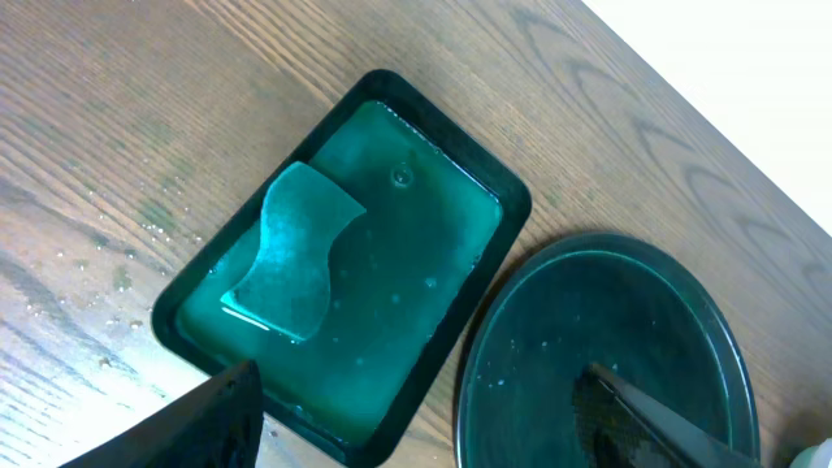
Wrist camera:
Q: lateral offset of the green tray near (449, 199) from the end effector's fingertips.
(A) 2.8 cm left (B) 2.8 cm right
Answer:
B
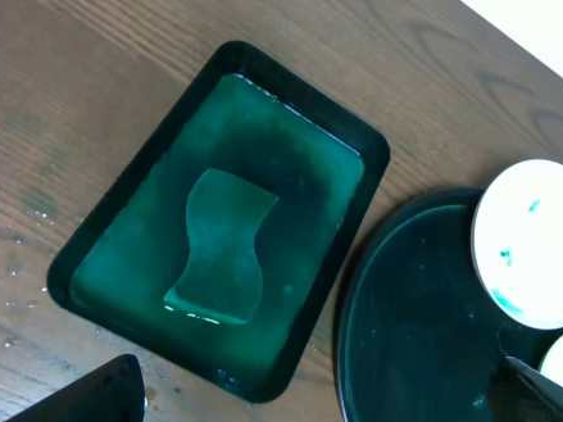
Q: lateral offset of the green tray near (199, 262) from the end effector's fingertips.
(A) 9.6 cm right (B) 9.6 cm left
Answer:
B
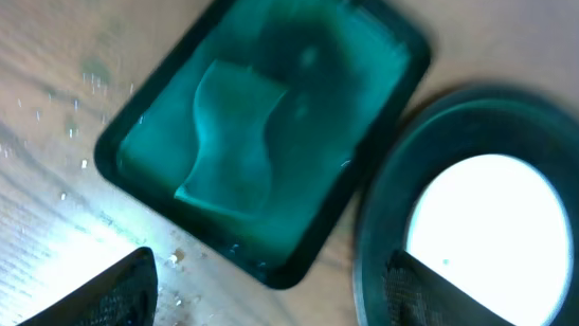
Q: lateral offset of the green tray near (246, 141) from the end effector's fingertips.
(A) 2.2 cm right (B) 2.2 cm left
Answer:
B
